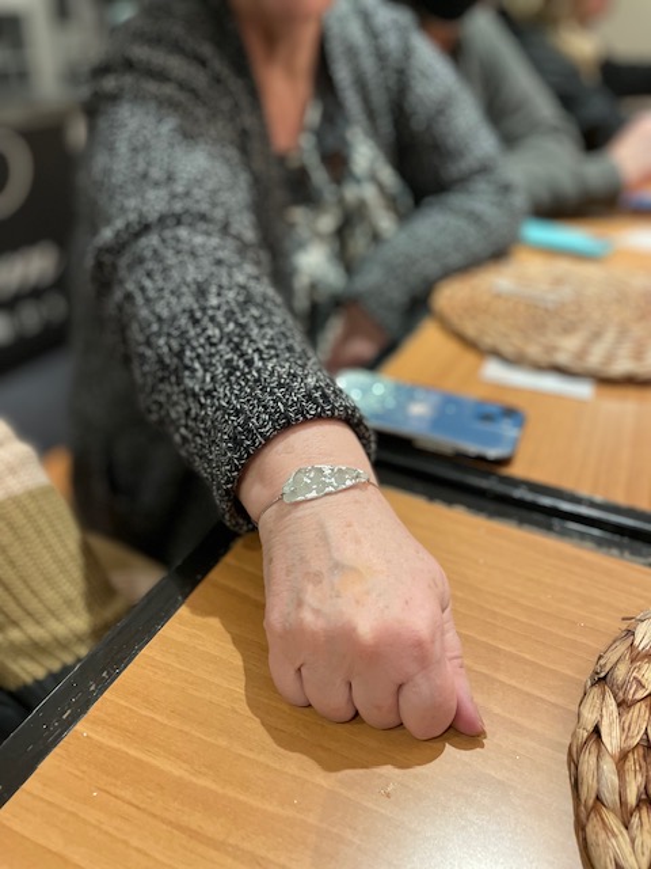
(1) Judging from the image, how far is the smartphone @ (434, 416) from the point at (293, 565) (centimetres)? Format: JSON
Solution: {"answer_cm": 21.8}
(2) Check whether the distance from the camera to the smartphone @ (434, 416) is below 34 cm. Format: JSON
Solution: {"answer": false}
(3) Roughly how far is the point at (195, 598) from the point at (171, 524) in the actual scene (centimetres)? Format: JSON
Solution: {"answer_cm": 36.7}
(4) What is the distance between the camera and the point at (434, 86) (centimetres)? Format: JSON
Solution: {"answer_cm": 106.6}
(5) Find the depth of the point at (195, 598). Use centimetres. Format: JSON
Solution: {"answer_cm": 62.9}
